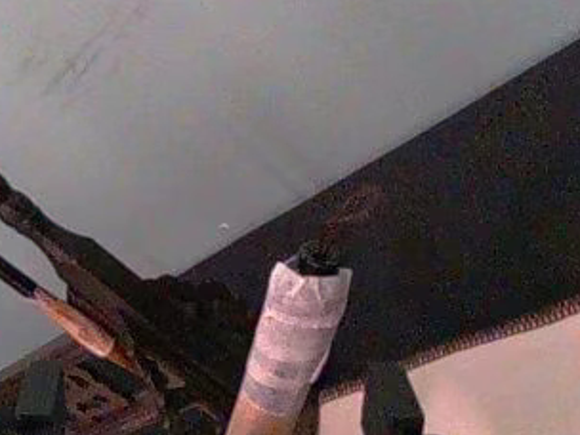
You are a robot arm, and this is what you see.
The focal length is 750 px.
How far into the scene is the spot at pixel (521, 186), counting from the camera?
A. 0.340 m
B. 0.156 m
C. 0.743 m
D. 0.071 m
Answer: A
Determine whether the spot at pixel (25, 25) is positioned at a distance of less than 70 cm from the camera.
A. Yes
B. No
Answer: A
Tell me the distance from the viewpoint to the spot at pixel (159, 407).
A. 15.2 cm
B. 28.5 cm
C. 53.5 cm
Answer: B
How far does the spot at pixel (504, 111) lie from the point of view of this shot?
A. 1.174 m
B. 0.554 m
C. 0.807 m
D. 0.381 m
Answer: D
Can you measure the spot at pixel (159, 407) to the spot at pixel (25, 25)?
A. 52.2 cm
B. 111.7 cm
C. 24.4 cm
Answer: C
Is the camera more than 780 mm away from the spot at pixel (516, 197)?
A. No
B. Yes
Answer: A
